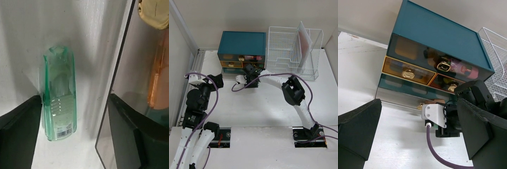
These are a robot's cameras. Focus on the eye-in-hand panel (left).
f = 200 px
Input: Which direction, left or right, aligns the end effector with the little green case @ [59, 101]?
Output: Easy: left.
